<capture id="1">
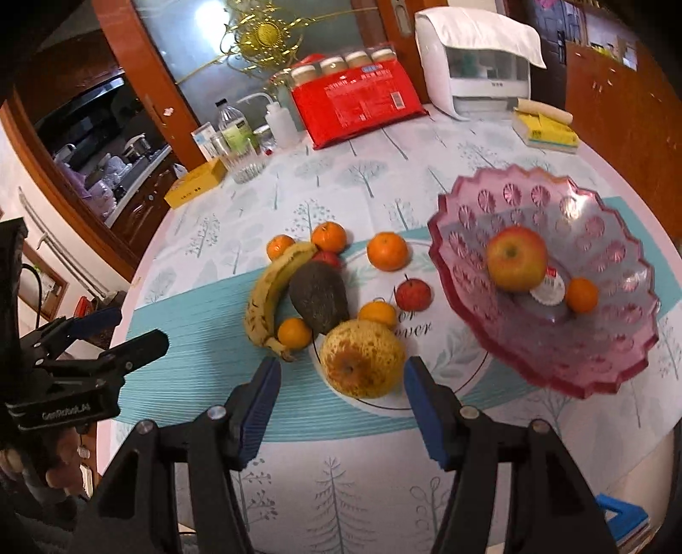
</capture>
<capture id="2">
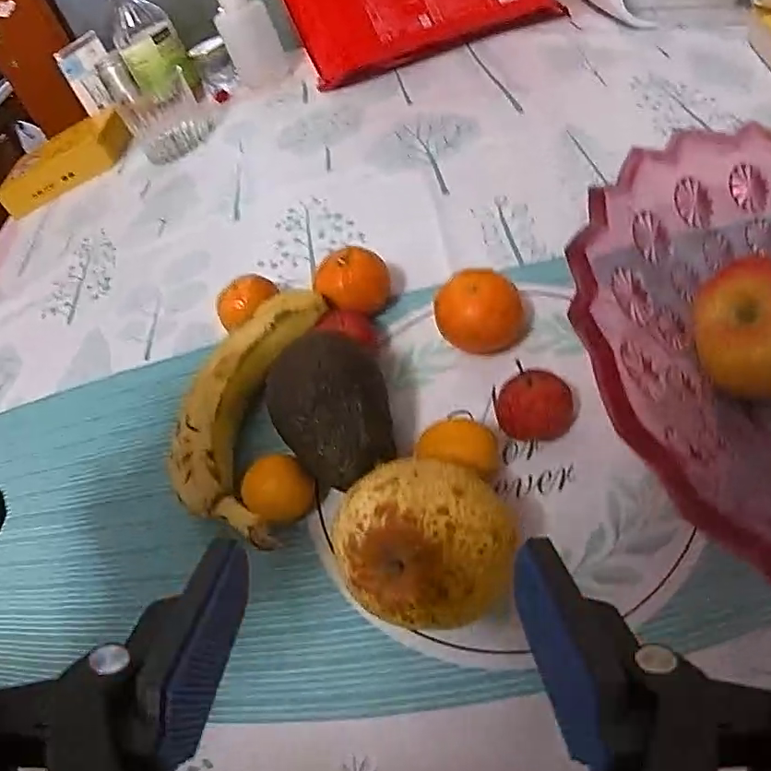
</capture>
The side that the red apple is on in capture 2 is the right.
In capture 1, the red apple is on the right.
